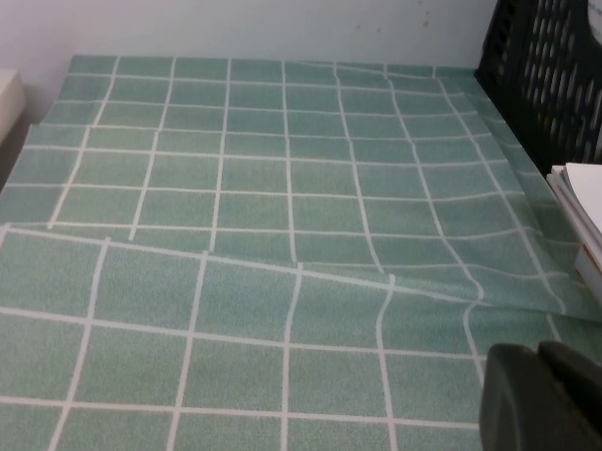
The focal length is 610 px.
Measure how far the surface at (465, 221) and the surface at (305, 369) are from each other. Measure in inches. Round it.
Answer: 7 in.
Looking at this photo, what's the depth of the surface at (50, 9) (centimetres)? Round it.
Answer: 52 cm.
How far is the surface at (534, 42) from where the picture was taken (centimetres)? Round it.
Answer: 49 cm.
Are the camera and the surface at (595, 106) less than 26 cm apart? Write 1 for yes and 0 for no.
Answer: 0
